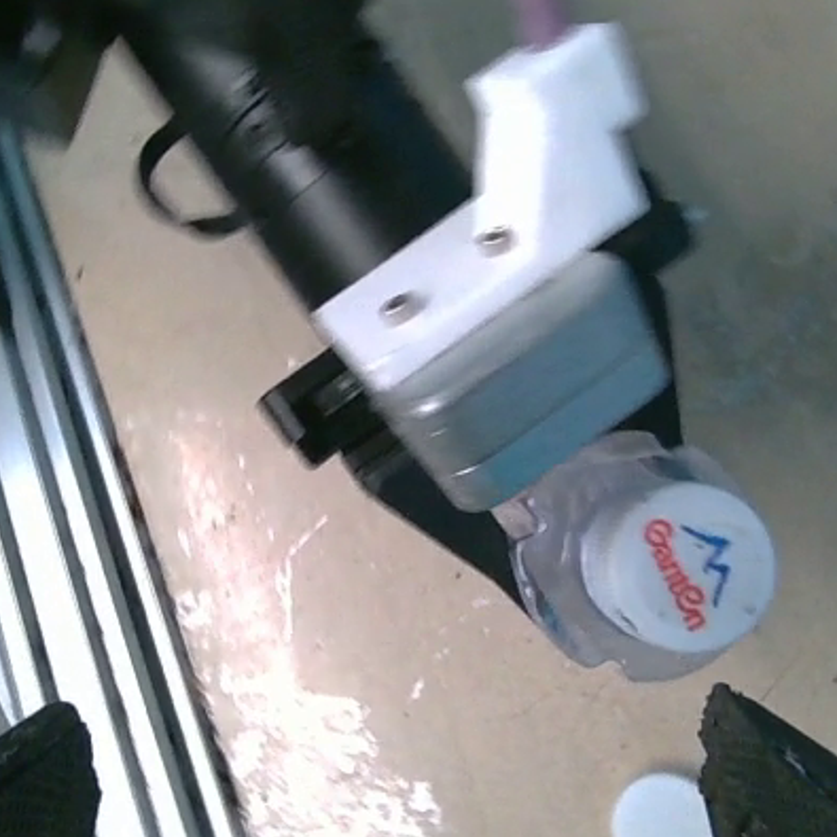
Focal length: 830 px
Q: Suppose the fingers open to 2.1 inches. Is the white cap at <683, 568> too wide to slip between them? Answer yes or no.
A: no
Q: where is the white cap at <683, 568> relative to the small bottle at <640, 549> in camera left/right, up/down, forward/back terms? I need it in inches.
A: right by 0.3 inches / down by 0.1 inches / back by 0.0 inches
